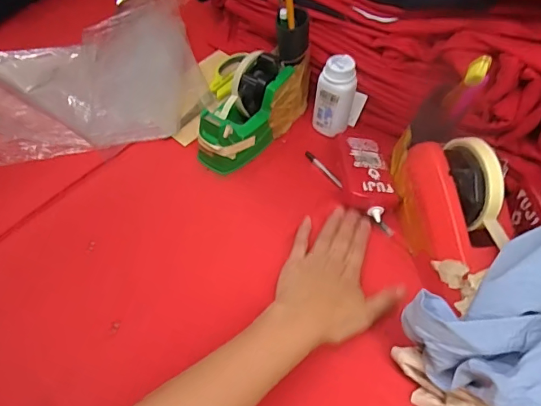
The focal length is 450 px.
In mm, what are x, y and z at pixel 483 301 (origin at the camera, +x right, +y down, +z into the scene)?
(162, 77, 368)

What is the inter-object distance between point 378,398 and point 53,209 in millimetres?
407

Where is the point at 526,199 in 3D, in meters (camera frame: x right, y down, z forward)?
(0.230, -0.003, 0.441)

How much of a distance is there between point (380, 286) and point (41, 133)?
47.1 cm

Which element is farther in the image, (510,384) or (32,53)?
(32,53)

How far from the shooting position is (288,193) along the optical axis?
0.563 m

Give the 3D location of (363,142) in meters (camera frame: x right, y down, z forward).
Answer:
(0.105, -0.071, 0.544)

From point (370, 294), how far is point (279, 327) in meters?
0.112

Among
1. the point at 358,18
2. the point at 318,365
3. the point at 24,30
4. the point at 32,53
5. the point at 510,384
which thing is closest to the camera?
the point at 510,384

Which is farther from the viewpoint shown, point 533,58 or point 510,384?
point 533,58

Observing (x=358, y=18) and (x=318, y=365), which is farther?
(x=358, y=18)

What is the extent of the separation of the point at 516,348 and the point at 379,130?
31.7 centimetres

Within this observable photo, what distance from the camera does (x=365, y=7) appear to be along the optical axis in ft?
1.864

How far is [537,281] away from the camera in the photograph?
1.183 feet

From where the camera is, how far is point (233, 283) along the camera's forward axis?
528 millimetres

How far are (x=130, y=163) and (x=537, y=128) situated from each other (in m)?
0.451

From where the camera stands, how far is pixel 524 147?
507 mm

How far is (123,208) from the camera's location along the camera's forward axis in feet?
1.745

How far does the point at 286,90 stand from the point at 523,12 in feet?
0.789

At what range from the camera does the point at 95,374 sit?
42.5cm

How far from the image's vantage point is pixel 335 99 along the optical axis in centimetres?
54.2

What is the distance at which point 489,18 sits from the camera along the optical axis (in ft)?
1.502

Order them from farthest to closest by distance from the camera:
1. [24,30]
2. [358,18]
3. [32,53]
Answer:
1. [24,30]
2. [32,53]
3. [358,18]
